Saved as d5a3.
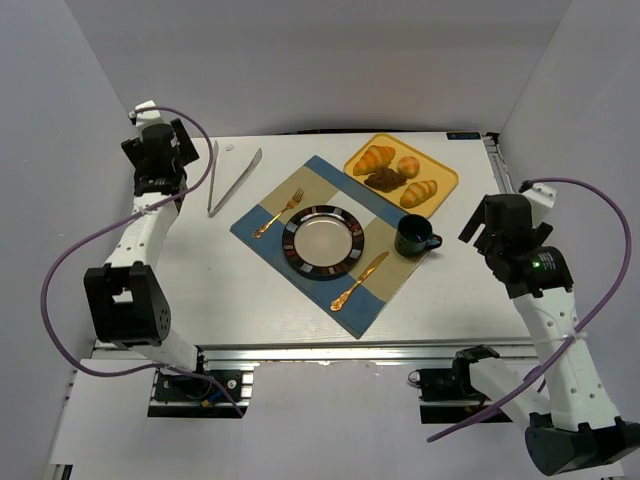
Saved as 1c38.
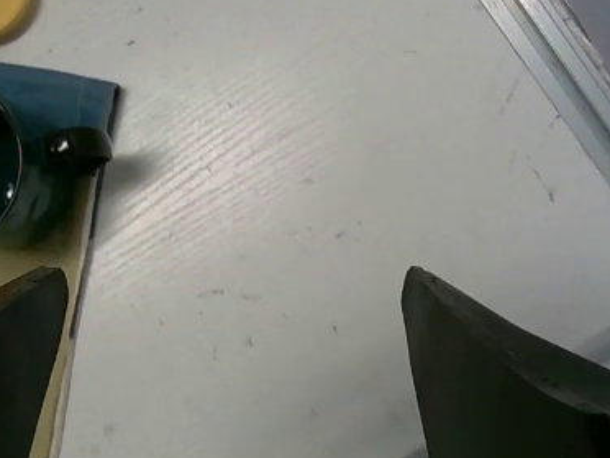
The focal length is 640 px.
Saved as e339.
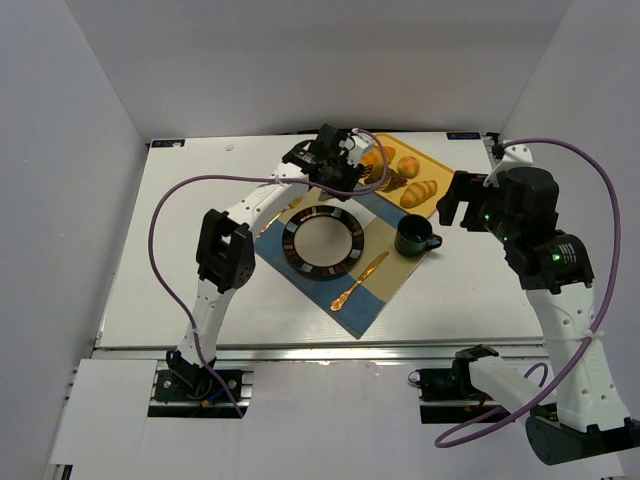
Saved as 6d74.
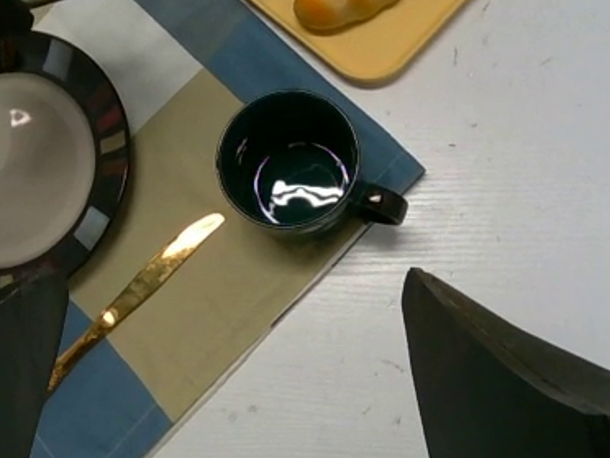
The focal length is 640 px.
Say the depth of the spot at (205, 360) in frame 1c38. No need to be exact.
It's about 15 in away.
